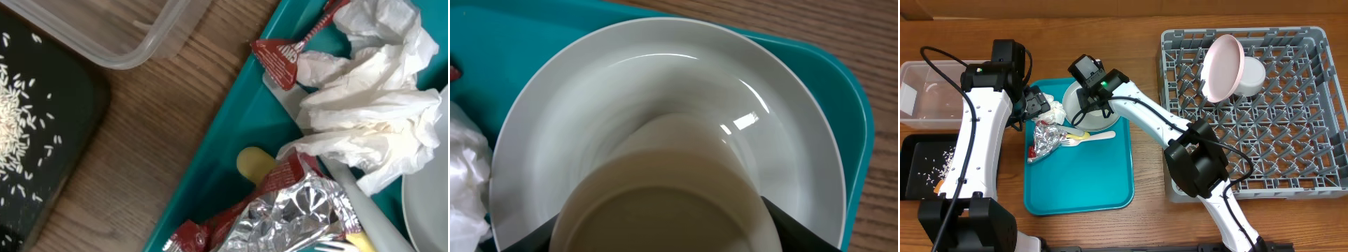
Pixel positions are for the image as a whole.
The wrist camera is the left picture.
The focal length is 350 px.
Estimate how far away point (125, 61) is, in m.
0.15
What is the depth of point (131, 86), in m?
0.25
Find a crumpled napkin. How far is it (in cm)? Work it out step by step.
Position in the image: (374, 86)
Edge pixels: (343, 162), (409, 1)
Size in the image = √((409 − 343)² + (162 − 1)²) = 174 px
Actual size ≈ 8.7 cm
Distance from the camera = focal length × actual size ÷ size in the image = 350 × 8.7 ÷ 174 = 17.5 cm
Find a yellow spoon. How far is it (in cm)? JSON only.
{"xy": [253, 163], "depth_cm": 24.4}
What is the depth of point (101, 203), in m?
0.27
